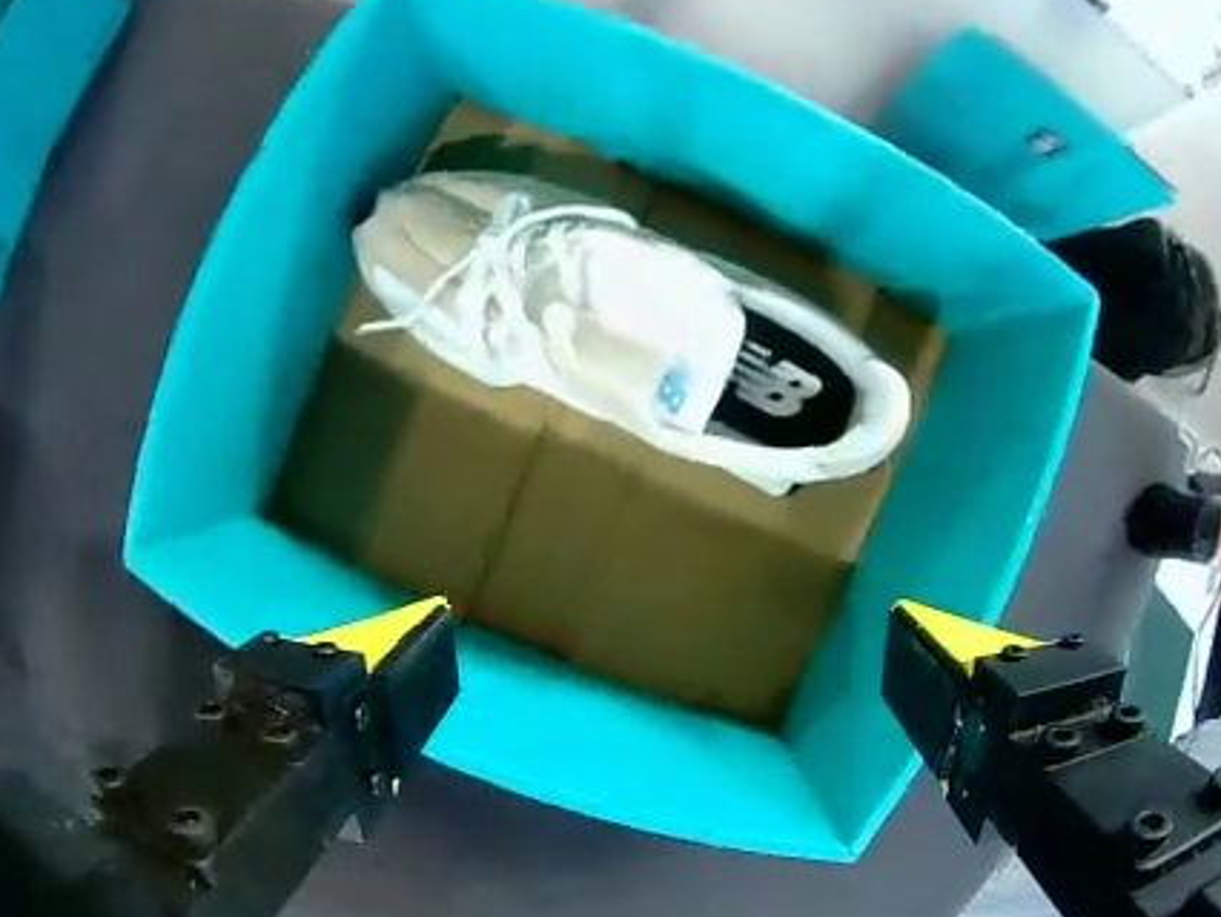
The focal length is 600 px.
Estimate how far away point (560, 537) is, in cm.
33.6
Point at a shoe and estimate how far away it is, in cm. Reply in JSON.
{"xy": [525, 282], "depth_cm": 25.2}
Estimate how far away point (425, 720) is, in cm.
9.4
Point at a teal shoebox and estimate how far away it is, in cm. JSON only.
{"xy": [437, 38], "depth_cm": 26.1}
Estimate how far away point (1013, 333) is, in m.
0.294
